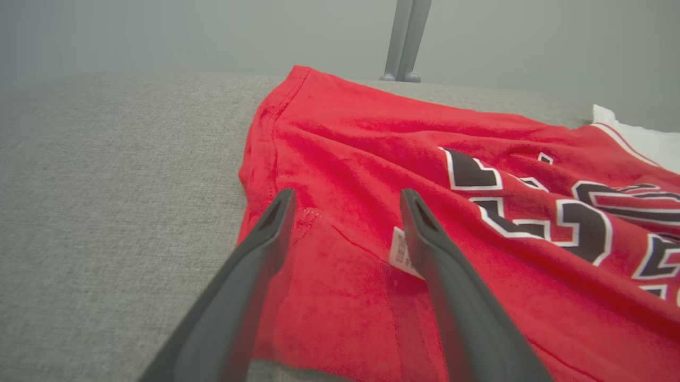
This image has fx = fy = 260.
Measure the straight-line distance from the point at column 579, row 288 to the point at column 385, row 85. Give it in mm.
It's about 254 mm.
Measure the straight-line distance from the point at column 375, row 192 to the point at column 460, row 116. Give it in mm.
It's about 116 mm.
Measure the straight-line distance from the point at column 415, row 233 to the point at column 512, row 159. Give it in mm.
It's about 138 mm.
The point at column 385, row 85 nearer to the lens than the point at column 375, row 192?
no
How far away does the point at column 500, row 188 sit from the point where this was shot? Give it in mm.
It's about 152 mm away.
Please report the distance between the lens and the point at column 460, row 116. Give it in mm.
The depth is 214 mm.
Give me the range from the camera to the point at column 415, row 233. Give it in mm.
Somewhere near 85 mm.
